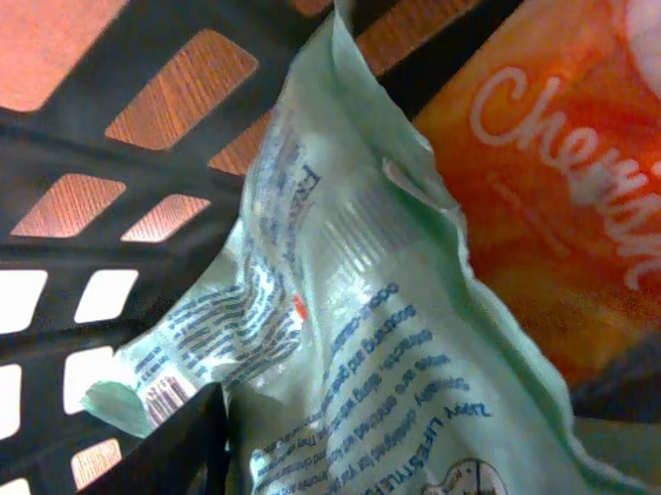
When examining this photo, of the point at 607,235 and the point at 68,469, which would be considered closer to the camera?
the point at 607,235

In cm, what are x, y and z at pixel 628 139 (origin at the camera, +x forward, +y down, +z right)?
(6.5, -1.6, 4.4)

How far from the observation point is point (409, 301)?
0.065m

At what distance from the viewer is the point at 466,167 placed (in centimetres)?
7.8

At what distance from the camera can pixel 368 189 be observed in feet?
0.231

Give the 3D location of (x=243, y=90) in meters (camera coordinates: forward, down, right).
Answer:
(0.078, -0.027, -0.015)

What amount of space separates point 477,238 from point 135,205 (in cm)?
7.0

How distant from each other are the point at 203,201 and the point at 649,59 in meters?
0.088

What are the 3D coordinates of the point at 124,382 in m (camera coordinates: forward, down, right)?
(0.110, 0.033, -0.050)

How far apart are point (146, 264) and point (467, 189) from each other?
0.083 meters

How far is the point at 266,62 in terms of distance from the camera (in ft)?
0.246

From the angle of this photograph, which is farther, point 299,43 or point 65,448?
point 65,448

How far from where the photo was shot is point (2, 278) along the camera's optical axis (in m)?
0.093

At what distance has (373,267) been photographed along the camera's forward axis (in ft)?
0.222

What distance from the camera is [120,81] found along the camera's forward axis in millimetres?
66

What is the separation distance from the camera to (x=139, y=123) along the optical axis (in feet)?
0.245

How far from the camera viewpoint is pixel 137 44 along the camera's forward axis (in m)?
0.062

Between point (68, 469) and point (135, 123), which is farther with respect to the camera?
point (68, 469)

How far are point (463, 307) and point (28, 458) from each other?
0.362 feet

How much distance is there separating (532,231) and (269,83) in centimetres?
5.3
